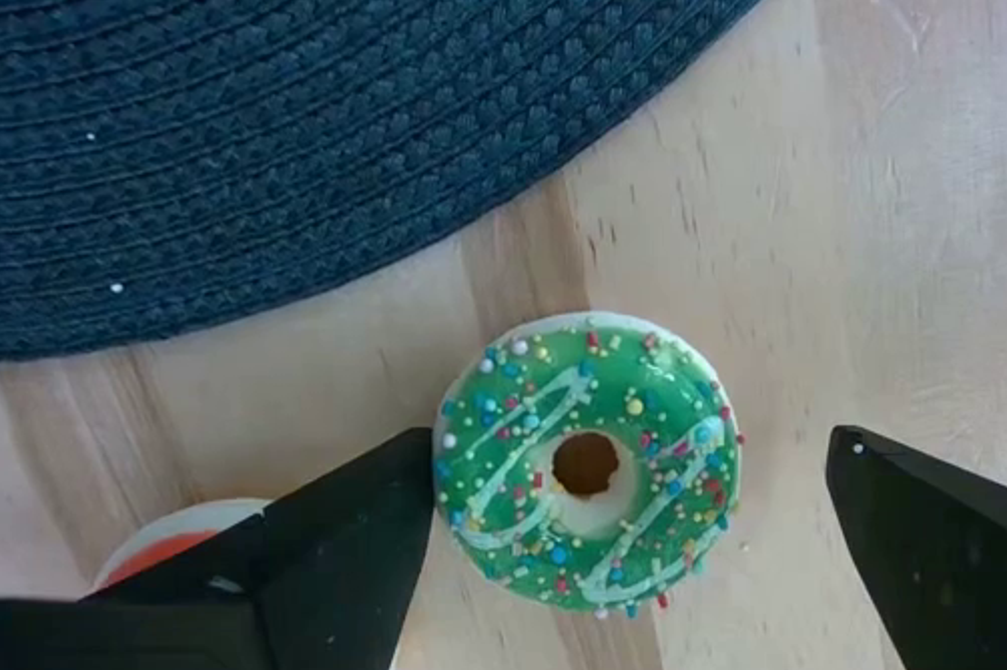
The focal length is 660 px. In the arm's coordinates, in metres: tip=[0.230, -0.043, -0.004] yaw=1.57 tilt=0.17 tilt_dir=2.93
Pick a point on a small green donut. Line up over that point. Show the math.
Small green donut: pixel (588, 462)
Spot straight below the gripper: (650, 466)
Gap right in the image ≈ -0.011 m
Gap up in the image ≈ 0.001 m
Image right, in the arm's axes = (cos(yaw), sin(yaw)) = (cos(1.57), sin(1.57)) = (0.001, 1.000)
Image up, in the arm's axes = (-sin(yaw), cos(yaw)) = (-1.000, 0.001)
Move = gap right × image right + gap up × image up = -0.011 × (0.001, 1.000) + 0.001 × (-1.000, 0.001) = (-0.001, -0.011) m
Goal = tip + move = (0.230, -0.043) + (-0.001, -0.011) = (0.229, -0.054) m
Distance to move = √((-0.001)² + (-0.011)²) = 0.011 m
Lined up before moving (within 0.02 m)? 0.011 < 0.02, so yes
